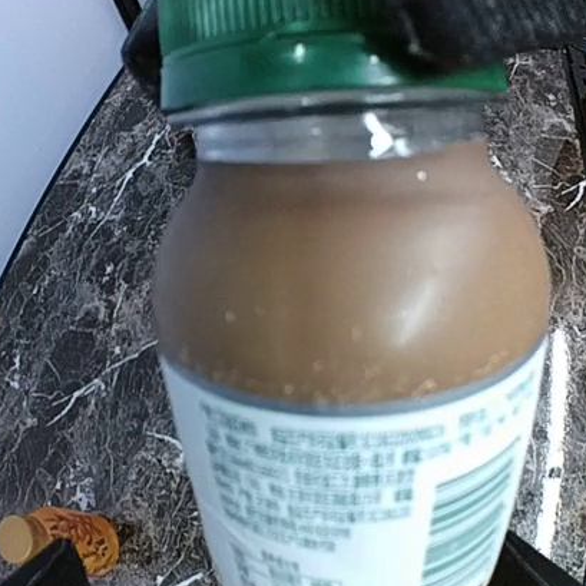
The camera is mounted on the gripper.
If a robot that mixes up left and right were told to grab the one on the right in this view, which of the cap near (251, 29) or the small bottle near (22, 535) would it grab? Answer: the small bottle
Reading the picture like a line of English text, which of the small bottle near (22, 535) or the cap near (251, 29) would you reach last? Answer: the cap
